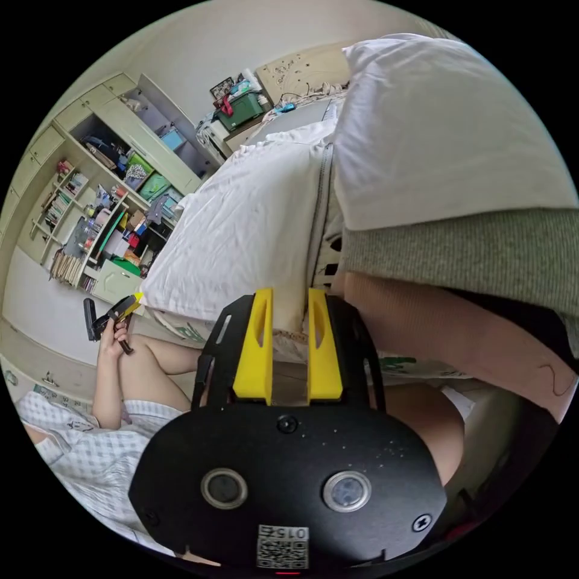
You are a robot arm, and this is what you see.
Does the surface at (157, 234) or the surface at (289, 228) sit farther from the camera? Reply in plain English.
It would be the surface at (157, 234).
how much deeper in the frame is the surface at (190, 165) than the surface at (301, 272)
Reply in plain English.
by 240.3cm
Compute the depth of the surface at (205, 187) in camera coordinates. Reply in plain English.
Approximately 71.1cm.
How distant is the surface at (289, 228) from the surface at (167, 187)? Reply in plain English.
I get 352.0cm.
